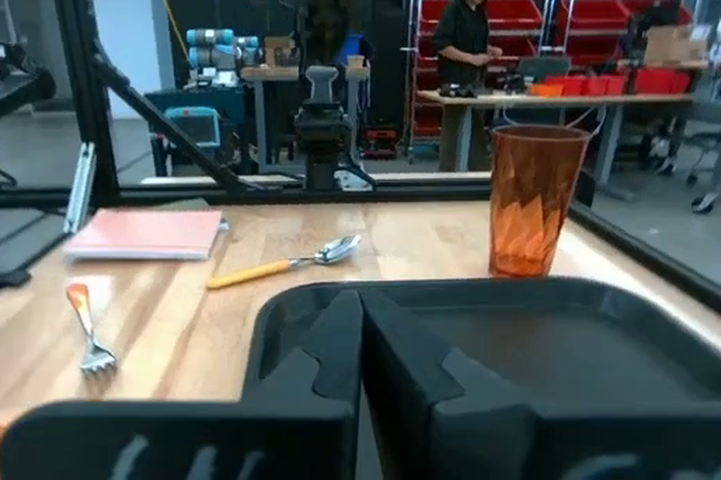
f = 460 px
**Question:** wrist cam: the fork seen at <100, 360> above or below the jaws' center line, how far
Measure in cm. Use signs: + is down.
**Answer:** 17.2

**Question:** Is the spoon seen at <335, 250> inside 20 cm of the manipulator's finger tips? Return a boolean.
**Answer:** false

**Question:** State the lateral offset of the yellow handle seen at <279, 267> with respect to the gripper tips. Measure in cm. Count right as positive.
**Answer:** -5.0

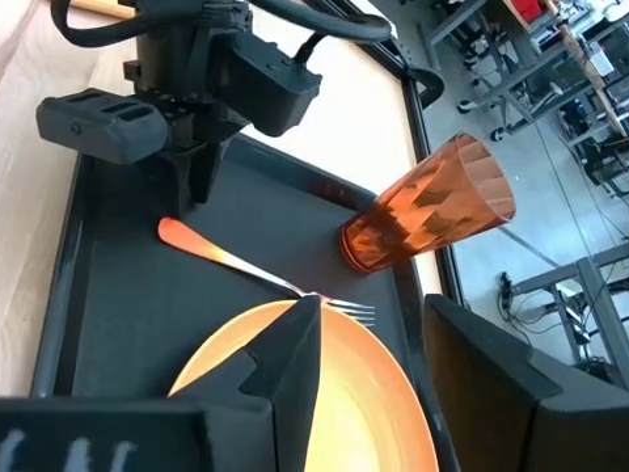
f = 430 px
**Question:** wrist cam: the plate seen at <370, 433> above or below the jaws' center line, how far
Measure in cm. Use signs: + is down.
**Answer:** 22.5

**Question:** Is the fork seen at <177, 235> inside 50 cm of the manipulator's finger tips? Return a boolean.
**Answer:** true

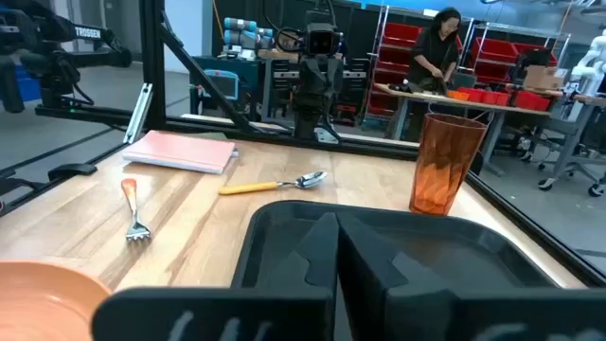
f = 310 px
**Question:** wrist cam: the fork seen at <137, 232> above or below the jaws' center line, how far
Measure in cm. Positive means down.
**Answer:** 13.6

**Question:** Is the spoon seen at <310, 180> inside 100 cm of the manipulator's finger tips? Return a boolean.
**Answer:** true

